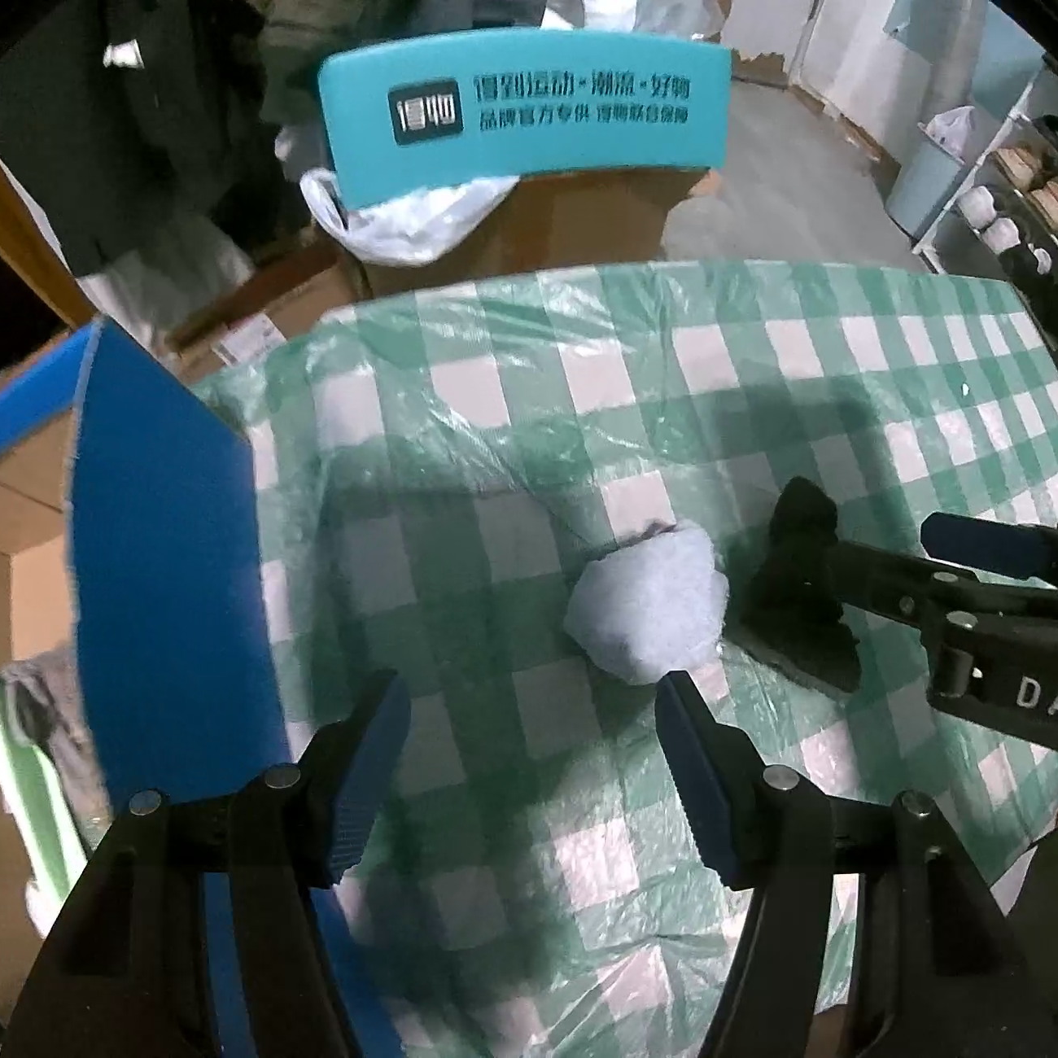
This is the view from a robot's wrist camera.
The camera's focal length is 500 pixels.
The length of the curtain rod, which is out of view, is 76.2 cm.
Does the pale grey balled sock @ 647,611 fit in 3.3 centimetres of space side to side?
no
So how far away from us is the open blue-sided cardboard box @ 159,587 in this picture? A rough figure will do. Write numbers in words.
twelve centimetres
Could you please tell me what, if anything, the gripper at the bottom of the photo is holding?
The gripper's jaws are open and it isn't holding anything.
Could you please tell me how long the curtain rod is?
76.2 cm
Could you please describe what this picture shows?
A robot's gripper reaches over a table with a checked plastic cloth, where a pale, fuzzy balled-up item and a dark cloth-like item lie near a second gripper, with a blue-sided cardboard box on the left and a turquoise chair behind.
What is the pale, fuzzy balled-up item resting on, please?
The checked tablecloth
What's the spatial distance between the open blue-sided cardboard box @ 159,587 and the pale grey balled sock @ 647,611? A rough figure will do. Write numbers in words.
fifteen centimetres
